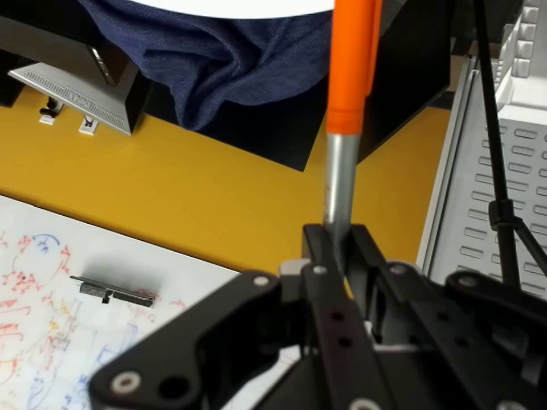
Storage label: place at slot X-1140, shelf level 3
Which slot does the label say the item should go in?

Slot X-1140

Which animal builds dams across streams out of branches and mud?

The beaver

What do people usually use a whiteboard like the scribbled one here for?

It is used for writing and drawing notes that can be wiped off later.

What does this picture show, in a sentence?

It shows a black gripper with an orange and silver pen-like object in front of a yellow surface, a scribbled whiteboard and a dark blue cloth.

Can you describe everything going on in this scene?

A black robotic gripper is in the foreground, with an orange and silver pen-like object standing up between its fingers. Behind it is a yellow surface with a whiteboard covered in colourful scribbles at the lower left and a crumpled dark blue cloth near the top. A grey panel with rows of slots runs down the right side, with a black cable in front of it.

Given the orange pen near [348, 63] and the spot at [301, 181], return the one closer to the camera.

orange pen near [348, 63]

